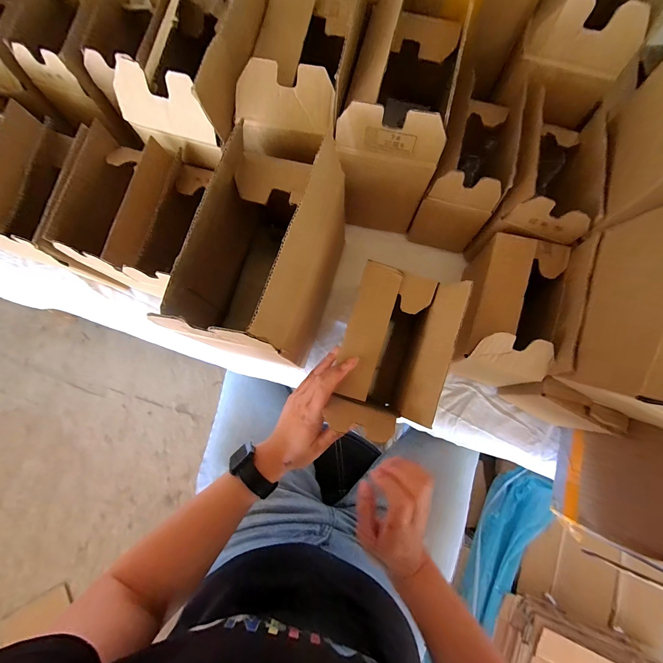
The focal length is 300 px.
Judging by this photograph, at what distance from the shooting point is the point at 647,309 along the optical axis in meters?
0.249

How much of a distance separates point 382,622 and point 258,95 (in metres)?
0.638

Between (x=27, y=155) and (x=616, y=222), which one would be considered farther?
(x=27, y=155)

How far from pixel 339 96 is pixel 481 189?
20.0 cm

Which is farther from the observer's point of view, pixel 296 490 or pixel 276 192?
pixel 296 490

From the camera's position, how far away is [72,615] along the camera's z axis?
266 mm

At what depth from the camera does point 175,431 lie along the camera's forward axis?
1.065 m

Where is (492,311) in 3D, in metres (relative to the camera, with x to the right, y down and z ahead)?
(0.197, -0.025, 0.372)

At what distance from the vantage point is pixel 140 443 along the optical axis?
1.066 m

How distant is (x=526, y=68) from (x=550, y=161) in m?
0.127

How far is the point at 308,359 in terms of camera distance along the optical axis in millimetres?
483

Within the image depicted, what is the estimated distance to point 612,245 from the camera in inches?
12.43

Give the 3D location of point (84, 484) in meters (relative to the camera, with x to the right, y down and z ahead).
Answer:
(-0.848, 0.526, 1.045)

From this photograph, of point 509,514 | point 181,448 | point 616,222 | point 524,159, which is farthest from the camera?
point 181,448

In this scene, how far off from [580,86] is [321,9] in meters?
0.374

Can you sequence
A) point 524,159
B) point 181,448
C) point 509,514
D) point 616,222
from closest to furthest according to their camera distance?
point 616,222, point 524,159, point 509,514, point 181,448

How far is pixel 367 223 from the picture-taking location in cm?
51.1

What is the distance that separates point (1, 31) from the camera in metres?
0.414

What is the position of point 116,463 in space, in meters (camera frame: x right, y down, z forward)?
(-0.748, 0.458, 1.058)

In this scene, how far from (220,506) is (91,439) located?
3.437 feet

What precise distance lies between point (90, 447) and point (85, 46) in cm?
116.0

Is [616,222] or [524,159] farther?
[524,159]

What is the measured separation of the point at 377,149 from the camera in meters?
0.361
